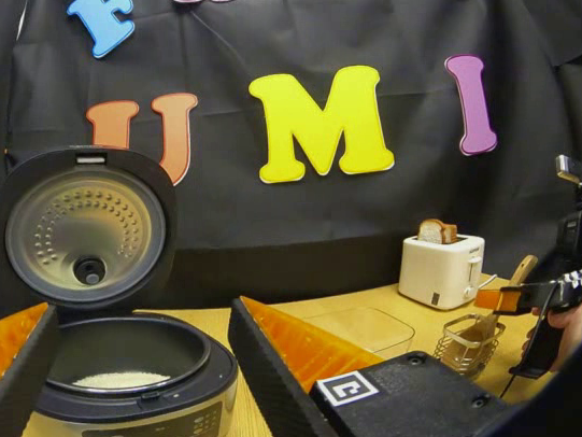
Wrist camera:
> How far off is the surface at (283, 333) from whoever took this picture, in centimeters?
12.9
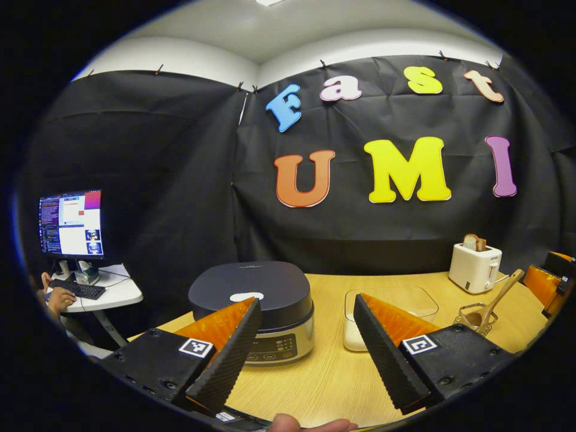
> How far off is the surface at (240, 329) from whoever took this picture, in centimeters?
9.7
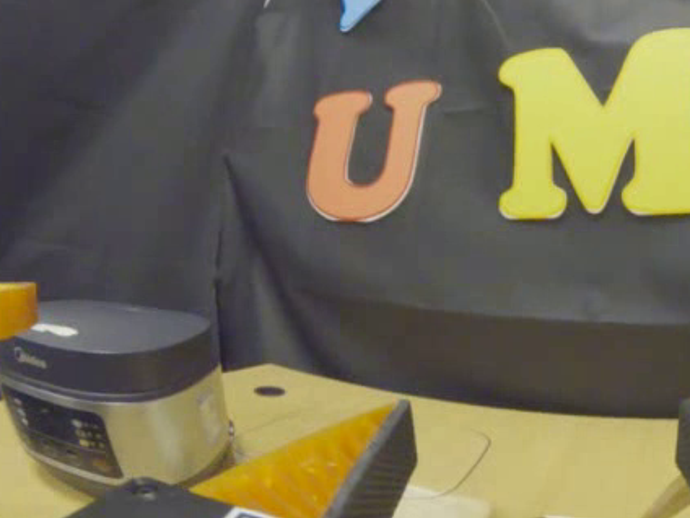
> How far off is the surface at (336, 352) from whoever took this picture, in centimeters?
106.1
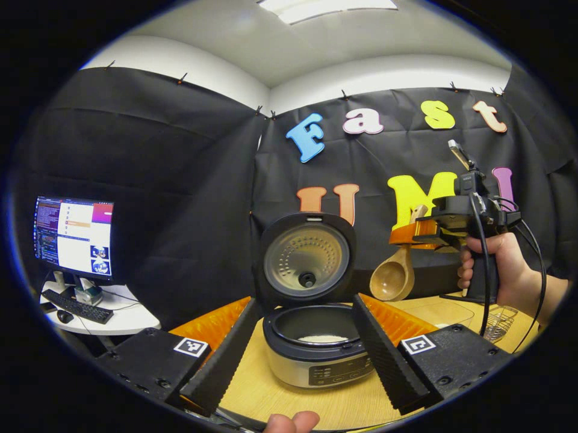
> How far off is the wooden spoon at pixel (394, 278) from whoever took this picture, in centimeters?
28.9
